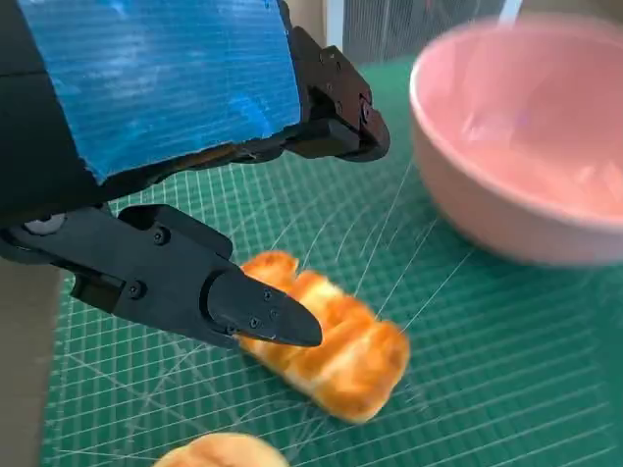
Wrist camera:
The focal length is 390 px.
What is the depth value of the spot at pixel column 333, row 320? A rough figure will do.
8 inches, roughly.

Could you estimate how far the bowl at column 527, row 156 is from the camera? A rough figure will do. Answer skip if you can't see it.
The bowl at column 527, row 156 sits about 13 inches away.

Give a pixel on the long bread, and its distance along the optical axis in inches. Answer skip if you can't see it.
column 329, row 343, 7 inches

